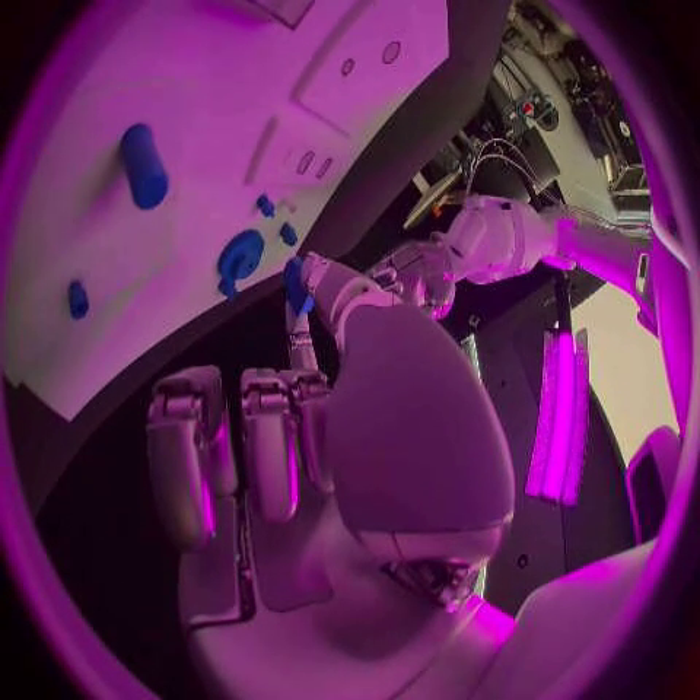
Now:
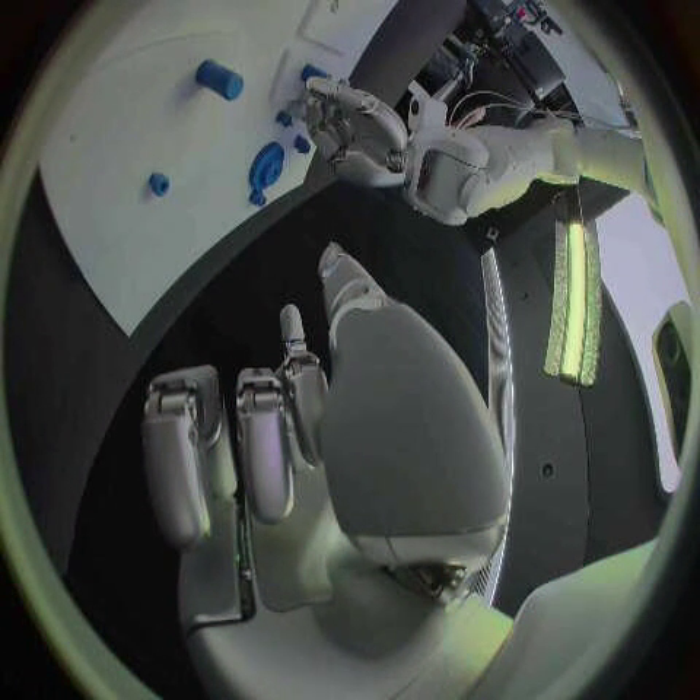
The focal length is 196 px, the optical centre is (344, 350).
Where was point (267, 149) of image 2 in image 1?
[242, 237]
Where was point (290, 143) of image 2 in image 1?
[273, 232]
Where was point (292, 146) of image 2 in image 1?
[275, 235]
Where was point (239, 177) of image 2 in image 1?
[203, 267]
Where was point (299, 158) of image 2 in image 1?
[284, 249]
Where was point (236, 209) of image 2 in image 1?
[200, 299]
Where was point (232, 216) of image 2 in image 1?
[194, 307]
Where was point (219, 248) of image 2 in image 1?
[180, 333]
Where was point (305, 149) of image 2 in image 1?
[292, 240]
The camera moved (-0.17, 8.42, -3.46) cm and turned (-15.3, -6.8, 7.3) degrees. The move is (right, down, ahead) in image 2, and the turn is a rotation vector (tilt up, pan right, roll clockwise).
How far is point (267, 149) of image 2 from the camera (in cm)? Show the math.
In image 1: (242, 237)
Lens distortion: too large to triangulate
Depth by eye ≈ 19.3 cm
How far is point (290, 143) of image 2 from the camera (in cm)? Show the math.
In image 1: (273, 232)
Lens distortion: too large to triangulate
Depth by eye ≈ 23.1 cm
